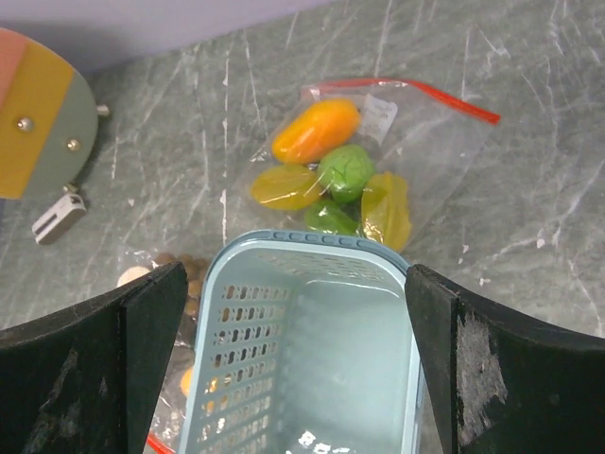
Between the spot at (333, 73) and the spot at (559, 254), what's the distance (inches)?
~14.6in
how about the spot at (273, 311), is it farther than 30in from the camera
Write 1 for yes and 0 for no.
0
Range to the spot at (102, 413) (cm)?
It's 9.0cm away.
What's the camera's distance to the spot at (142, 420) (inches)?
Roughly 4.3in.
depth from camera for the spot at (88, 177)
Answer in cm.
Estimated at 66.2cm.
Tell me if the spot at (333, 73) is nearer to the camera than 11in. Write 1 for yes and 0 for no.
0
